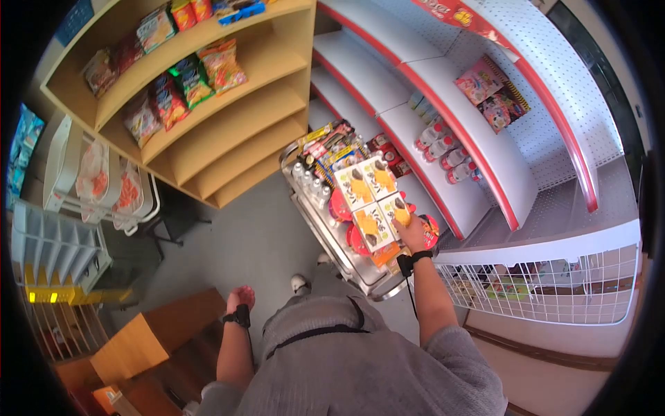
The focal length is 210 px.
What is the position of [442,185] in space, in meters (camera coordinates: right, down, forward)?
(0.493, -0.084, 0.853)

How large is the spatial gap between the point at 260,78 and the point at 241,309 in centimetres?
86.7

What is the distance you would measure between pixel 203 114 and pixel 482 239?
4.489 ft

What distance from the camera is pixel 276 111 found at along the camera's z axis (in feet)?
3.400

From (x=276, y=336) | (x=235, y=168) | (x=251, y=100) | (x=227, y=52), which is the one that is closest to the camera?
(x=276, y=336)

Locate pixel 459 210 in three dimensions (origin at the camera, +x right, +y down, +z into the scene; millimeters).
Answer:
(579, 25, 845)

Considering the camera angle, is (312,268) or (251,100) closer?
(251,100)

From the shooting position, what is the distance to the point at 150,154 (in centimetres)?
61.3

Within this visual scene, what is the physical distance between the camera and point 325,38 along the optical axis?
38.10 inches

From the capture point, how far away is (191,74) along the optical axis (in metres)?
0.592

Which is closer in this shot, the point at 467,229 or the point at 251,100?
the point at 467,229

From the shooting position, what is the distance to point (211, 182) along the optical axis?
118.1 cm

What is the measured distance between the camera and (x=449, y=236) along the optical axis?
3.682 feet

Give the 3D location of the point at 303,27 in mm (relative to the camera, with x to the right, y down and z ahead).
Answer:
(-108, -679, 604)

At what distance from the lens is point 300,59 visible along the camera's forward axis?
0.753 meters

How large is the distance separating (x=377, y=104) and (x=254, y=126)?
0.642 m

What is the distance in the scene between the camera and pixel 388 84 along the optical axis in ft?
3.123

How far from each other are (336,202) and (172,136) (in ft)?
2.367

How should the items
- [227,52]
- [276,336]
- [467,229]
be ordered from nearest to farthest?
[276,336] → [227,52] → [467,229]

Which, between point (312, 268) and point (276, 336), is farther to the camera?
point (312, 268)

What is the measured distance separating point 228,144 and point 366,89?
2.528ft

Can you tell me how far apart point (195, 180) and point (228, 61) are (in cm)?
73.0

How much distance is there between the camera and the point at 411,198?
3.647 ft
